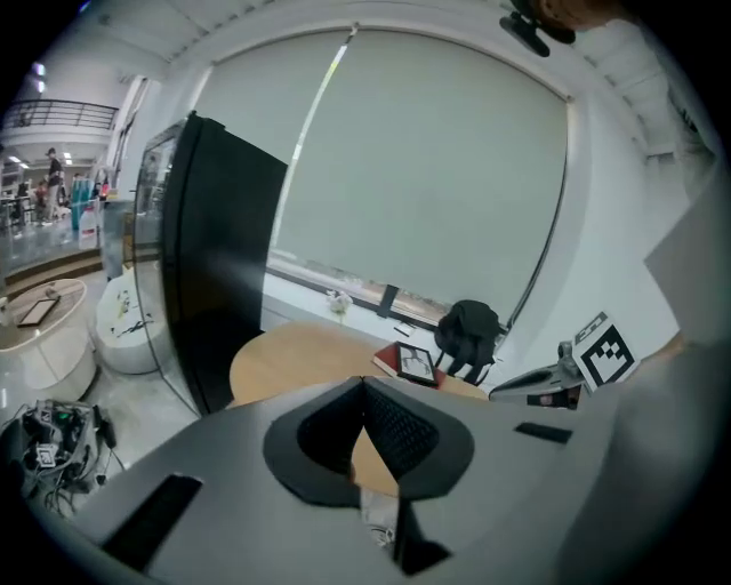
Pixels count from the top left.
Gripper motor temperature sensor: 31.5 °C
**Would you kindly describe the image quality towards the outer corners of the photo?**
Dark and vignetted, with fisheye distortion.

**Please tell me whether the black panel at x=217, y=274 or point x=459, y=350 is farther from the camera.**
point x=459, y=350

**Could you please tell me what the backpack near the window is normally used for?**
A backpack is normally used for carrying personal belongings on one's back.

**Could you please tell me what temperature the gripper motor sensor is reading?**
The gripper motor temperature sensor is reading 31.5 °C.

**Measure the straight-line distance from point x=498, y=191 to the black panel at x=217, y=274. In meters, please. Number only.**
1.382

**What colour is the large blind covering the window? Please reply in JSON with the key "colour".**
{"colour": "grey"}

